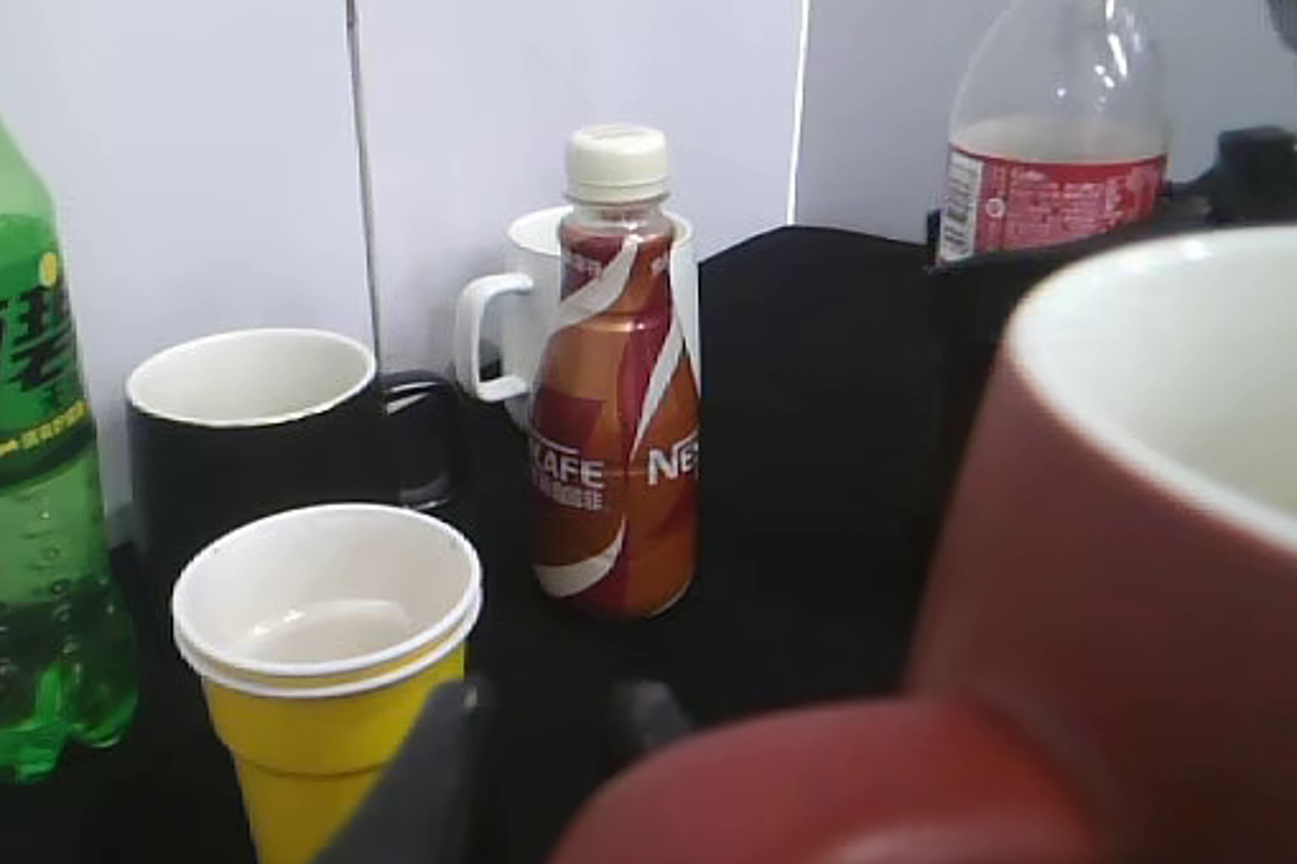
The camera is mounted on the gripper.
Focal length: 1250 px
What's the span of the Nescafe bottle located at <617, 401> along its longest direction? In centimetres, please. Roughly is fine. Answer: 16 cm
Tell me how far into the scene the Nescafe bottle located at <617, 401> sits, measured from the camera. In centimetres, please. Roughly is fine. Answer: 39 cm
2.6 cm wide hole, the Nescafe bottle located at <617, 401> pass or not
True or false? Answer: false
